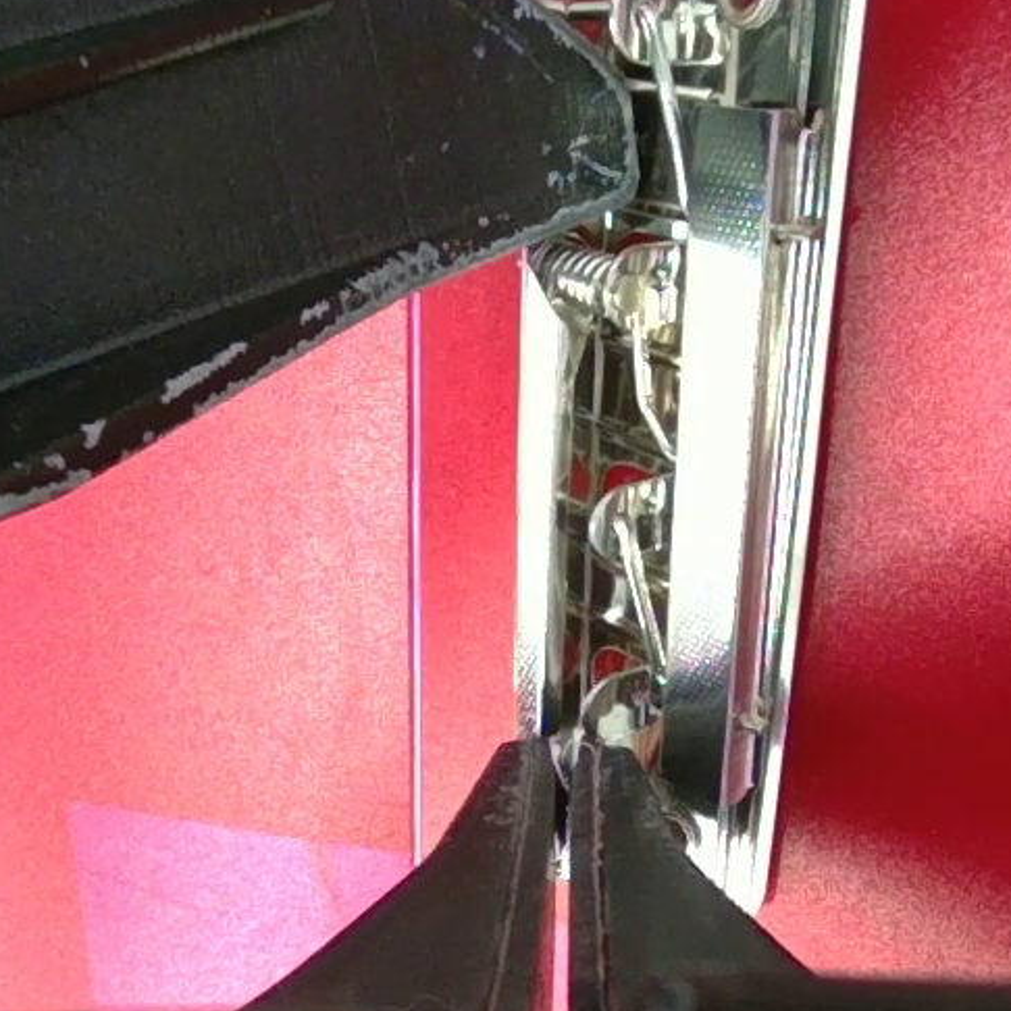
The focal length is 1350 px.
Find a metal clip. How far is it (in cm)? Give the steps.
Position in the image: (683, 294)
Opposite edges: (523, 377), (819, 407)
Size in the image = sqrt((819 - 523)**2 + (407 - 377)**2) = 298 px
True size ~ 3.0 cm
Depth = focal length * true size / size in the image = 1350 * 3.0 / 298 = 13.6 cm
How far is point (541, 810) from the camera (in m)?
0.120
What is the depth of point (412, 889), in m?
0.099
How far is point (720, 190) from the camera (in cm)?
11.9
